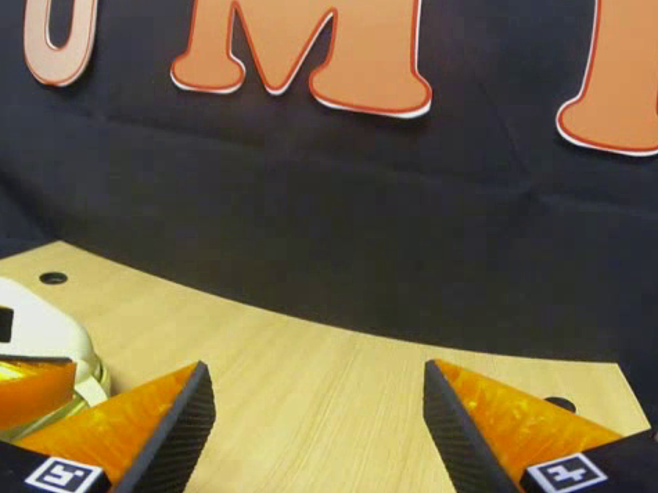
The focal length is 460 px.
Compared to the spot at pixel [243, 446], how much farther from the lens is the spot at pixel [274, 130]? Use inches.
4.4 inches
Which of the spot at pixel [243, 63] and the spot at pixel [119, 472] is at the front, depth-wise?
The spot at pixel [119, 472]
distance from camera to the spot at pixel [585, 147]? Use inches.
18.1 inches
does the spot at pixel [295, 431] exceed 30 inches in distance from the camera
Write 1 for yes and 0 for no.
0
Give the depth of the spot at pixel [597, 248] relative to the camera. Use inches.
20.1 inches
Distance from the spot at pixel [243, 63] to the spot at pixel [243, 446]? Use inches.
20.9 inches
